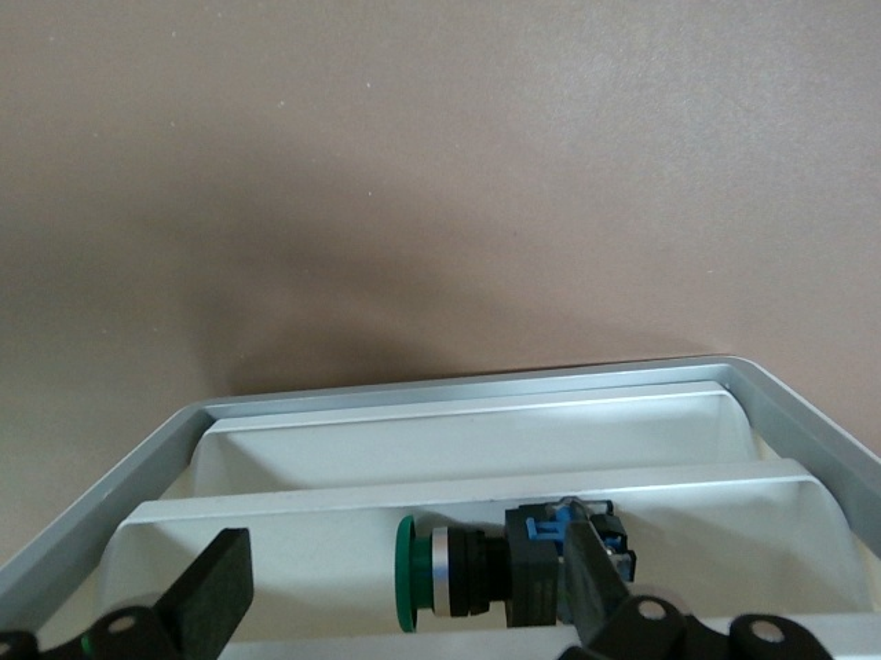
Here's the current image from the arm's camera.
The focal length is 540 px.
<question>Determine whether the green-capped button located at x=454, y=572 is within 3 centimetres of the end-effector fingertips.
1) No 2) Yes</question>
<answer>2</answer>
